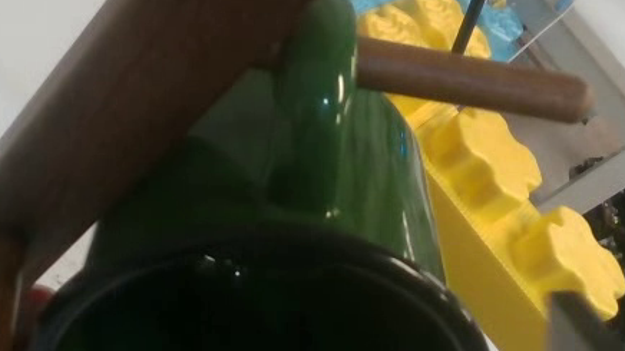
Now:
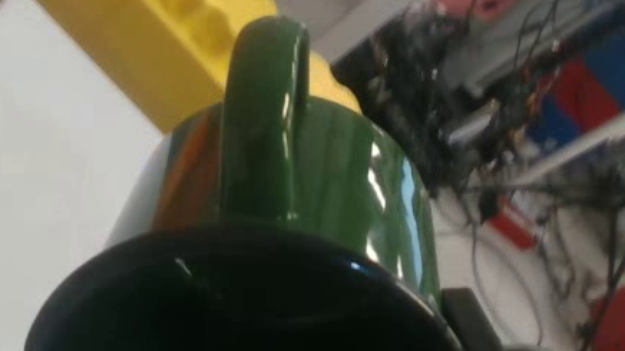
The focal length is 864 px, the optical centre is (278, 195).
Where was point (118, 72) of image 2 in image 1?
hidden
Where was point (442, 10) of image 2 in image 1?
out of view
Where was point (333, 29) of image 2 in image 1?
[574, 185]
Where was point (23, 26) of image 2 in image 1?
hidden
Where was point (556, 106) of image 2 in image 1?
out of view
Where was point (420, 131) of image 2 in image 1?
out of view
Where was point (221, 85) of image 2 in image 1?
[481, 236]
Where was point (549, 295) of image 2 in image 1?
out of view
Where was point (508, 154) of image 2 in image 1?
out of view
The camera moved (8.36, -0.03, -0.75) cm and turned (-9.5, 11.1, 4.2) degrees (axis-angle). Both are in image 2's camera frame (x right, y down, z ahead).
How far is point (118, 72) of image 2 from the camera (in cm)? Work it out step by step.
Same point in image 1: hidden, so can't triangulate
Estimated depth ≈ 86.9 cm
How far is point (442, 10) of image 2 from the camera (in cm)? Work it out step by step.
Same point in image 1: out of view, so can't triangulate
Estimated depth ≈ 177.3 cm
